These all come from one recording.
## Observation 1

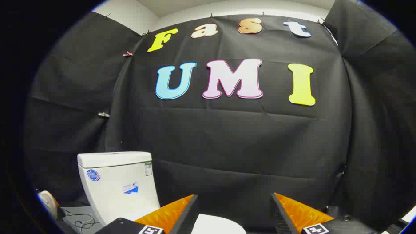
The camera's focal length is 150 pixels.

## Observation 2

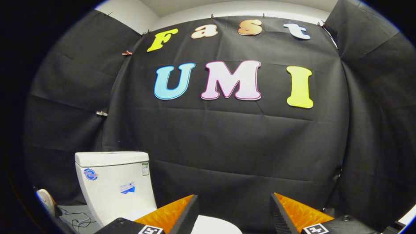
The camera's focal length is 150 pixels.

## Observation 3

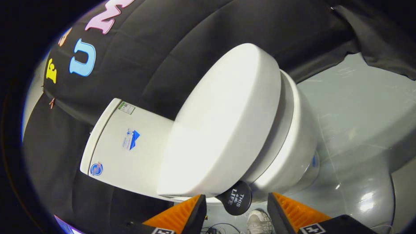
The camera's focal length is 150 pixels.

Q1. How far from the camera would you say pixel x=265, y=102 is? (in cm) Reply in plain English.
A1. It's 11.6 cm away.

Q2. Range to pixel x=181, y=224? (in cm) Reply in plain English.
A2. I'd say 7.4 cm.

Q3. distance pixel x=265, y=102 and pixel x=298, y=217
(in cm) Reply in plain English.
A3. I'd say 11.0 cm.

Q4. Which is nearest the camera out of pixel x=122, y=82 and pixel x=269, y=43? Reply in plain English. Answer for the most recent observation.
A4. Pixel x=269, y=43 is closer to the camera.

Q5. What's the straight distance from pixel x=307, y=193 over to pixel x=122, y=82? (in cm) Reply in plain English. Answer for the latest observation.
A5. They're about 104.4 cm apart.

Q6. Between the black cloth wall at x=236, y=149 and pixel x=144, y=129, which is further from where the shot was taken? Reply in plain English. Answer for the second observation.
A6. It would be pixel x=144, y=129.

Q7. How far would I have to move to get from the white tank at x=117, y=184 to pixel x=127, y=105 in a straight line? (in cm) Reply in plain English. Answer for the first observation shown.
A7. About 93.7 cm apart.

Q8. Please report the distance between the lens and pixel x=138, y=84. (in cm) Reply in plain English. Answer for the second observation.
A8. Pixel x=138, y=84 sits about 117.4 cm away.

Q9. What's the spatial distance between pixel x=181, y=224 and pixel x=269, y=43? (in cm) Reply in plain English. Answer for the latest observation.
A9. The distance is about 64.7 cm.

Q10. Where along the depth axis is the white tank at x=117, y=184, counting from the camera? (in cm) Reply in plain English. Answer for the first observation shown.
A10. Close to 40.8 cm.

